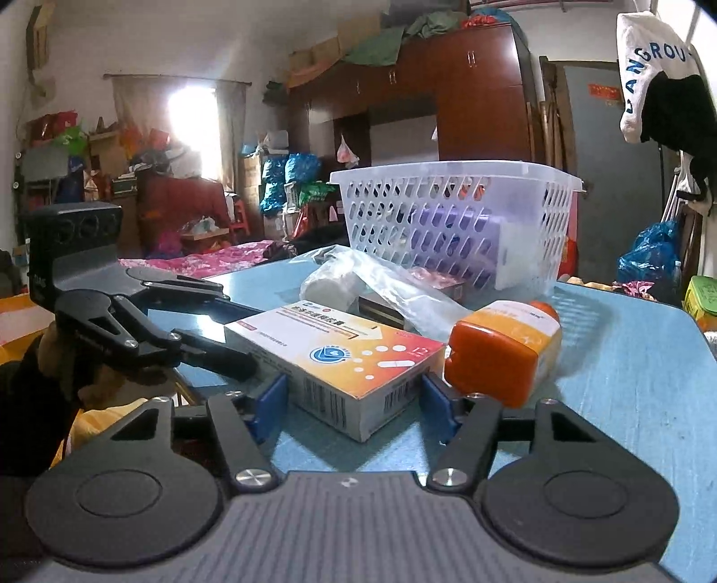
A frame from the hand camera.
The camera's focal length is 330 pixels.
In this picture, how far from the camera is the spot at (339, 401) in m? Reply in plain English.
The spot at (339, 401) sits 0.13 m from the camera.
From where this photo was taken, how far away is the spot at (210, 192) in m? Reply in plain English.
The camera is separated from the spot at (210, 192) by 3.04 m.
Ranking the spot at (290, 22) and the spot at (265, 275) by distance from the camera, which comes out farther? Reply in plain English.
As for the spot at (290, 22) and the spot at (265, 275), the farther away is the spot at (290, 22).
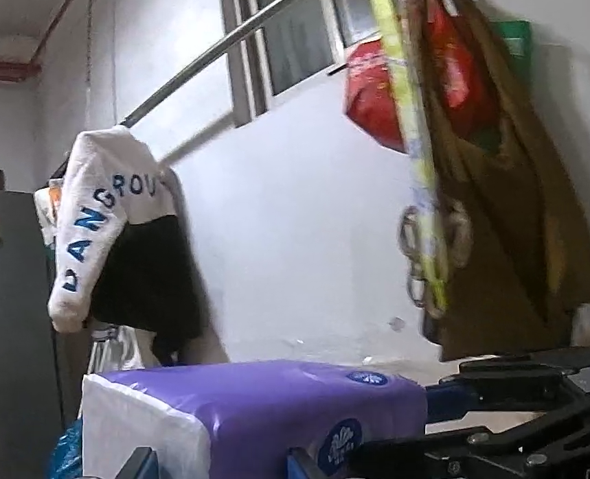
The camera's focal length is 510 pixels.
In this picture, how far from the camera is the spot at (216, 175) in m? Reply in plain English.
The spot at (216, 175) sits 1.51 m from the camera.
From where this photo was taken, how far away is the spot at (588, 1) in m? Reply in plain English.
The camera is separated from the spot at (588, 1) by 0.76 m.
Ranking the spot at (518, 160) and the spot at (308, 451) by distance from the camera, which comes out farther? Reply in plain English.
As for the spot at (518, 160) and the spot at (308, 451), the farther away is the spot at (518, 160).
